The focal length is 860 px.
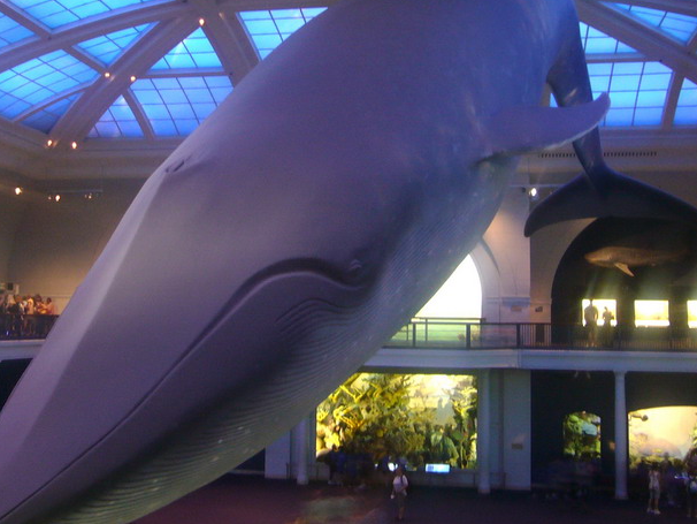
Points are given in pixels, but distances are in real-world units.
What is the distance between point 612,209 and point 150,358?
226 inches

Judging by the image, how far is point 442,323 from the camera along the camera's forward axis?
2529cm

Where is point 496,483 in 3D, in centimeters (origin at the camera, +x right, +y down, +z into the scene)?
(430, 647, 2624)

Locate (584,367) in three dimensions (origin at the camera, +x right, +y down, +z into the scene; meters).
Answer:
(6.52, 2.91, 24.83)

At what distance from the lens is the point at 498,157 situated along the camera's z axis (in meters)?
3.52

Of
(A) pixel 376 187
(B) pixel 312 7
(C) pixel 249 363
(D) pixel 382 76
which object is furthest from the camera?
(B) pixel 312 7

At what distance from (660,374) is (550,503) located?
586cm

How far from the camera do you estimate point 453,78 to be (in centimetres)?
342

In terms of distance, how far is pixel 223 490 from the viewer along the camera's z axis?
24594 millimetres

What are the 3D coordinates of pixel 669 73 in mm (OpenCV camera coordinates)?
(9013, -5337, 24881)

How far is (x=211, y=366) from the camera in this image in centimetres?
209

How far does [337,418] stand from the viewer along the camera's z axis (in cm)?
2595

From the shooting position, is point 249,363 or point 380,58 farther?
point 380,58

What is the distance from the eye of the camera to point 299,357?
228cm

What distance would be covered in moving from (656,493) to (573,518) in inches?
97.3

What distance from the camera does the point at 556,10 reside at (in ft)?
18.8

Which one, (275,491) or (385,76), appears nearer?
(385,76)

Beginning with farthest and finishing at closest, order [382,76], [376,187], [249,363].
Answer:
[382,76] → [376,187] → [249,363]

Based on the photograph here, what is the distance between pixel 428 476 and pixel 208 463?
82.2 ft

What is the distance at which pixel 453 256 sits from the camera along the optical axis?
3784 millimetres

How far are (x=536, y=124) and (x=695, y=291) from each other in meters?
28.2

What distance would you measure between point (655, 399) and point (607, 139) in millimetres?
8016
